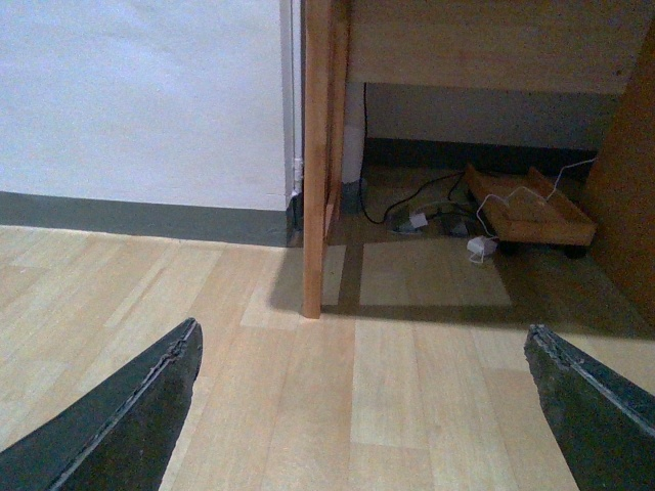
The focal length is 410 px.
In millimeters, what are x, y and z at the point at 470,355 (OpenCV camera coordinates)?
(282, 205, 801)

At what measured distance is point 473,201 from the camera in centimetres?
141.1

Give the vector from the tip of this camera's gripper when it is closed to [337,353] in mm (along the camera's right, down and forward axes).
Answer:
(11, 177, 693)

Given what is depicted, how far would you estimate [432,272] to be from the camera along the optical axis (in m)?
1.045

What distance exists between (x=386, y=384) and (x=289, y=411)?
0.181 meters

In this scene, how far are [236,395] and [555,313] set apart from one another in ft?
2.354

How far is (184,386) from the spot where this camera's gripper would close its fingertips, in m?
0.043

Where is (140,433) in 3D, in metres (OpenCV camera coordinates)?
(-0.034, 0.033, 0.074)

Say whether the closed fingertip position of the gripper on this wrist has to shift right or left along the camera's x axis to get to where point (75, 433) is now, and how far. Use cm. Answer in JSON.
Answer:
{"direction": "left", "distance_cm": 4.8}

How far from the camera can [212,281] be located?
978 millimetres

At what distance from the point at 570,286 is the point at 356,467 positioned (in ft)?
2.411

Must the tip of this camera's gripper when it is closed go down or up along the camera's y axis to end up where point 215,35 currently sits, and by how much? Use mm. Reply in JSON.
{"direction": "up", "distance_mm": 512}

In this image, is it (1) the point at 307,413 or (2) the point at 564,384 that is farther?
(1) the point at 307,413

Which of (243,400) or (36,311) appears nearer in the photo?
(243,400)

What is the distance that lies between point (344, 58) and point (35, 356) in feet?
3.053

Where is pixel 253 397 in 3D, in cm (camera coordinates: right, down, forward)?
(-12.6, 25.0, 69.9)

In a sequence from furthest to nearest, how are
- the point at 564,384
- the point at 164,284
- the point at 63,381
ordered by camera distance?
the point at 164,284 → the point at 63,381 → the point at 564,384

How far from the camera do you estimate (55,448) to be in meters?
0.061

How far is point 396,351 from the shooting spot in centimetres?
80.5

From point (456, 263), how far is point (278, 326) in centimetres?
51.5

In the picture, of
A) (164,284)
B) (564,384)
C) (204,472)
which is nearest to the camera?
(564,384)

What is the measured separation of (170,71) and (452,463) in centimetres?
100.4

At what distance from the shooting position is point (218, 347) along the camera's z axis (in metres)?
0.799

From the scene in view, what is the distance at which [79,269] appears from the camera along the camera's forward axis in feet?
3.294

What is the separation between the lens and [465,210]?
4.414 ft

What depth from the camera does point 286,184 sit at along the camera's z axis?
110.0 cm

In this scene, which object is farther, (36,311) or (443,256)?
(443,256)
